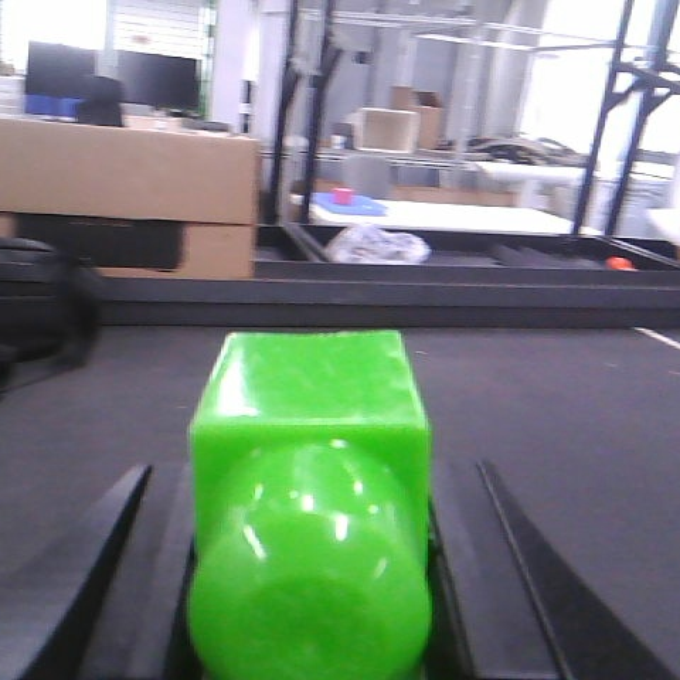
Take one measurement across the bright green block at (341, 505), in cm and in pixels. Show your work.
Physical size ~ 3.1 cm
Endpoints: (196, 505), (427, 505)
Size in the image = 427 - 196 = 231 px
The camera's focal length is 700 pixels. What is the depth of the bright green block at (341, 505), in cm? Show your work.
Distance = focal length * physical size / size in the image = 700 * 3.1 / 231 = 9.4 cm
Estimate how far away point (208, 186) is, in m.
1.005
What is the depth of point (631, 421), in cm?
86.8
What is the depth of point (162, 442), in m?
0.713
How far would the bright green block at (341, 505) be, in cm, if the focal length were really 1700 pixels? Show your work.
Distance = focal length * physical size / size in the image = 1700 * 3.1 / 231 = 22.8 cm
